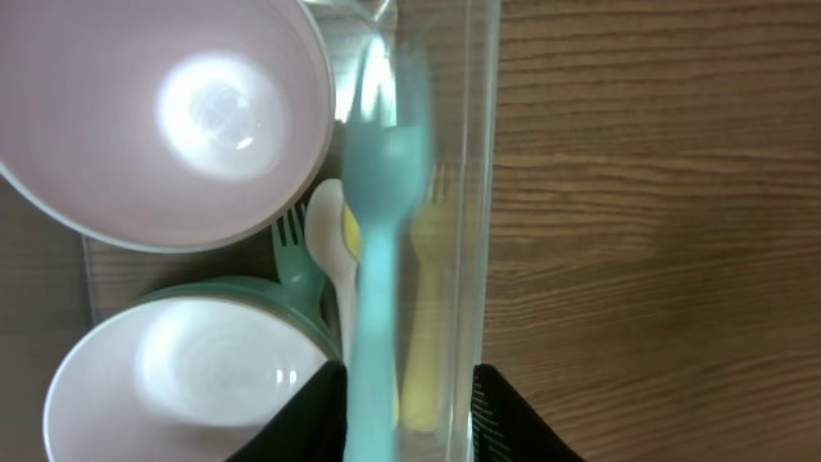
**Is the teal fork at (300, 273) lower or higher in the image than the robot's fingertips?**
higher

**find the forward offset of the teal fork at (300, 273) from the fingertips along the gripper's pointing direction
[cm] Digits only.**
12.7

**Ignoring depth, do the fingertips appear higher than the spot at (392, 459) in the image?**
yes

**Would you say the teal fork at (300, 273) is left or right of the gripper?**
left

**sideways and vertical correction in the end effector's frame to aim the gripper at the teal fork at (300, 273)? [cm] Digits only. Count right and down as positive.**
[-6.1, 5.0]

